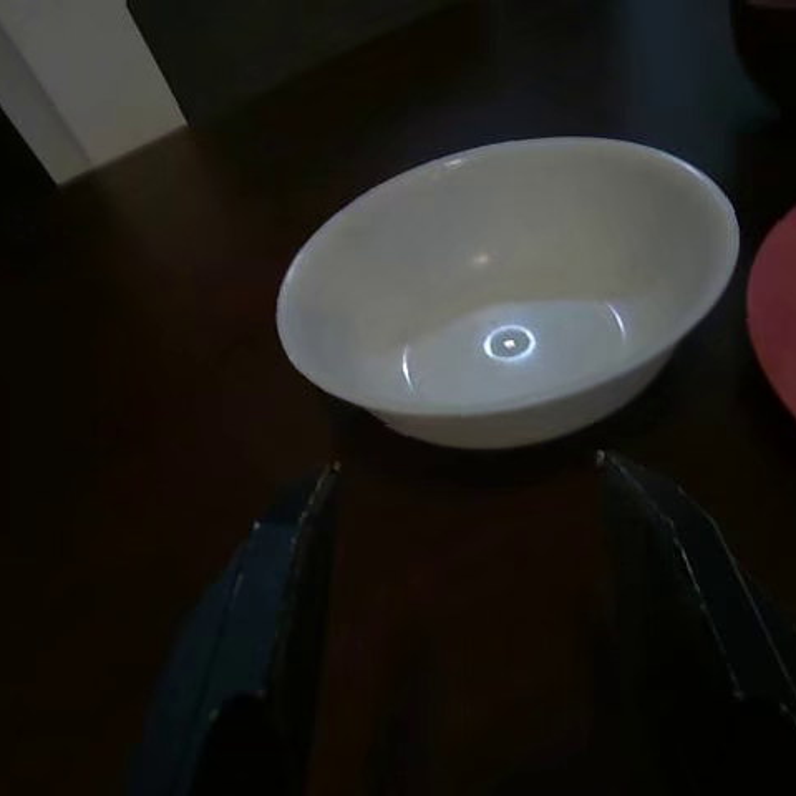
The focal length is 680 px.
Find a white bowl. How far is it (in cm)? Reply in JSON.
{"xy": [509, 289], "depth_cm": 27.9}
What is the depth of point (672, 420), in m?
0.224
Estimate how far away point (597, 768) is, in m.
0.161
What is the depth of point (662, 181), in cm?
23.7
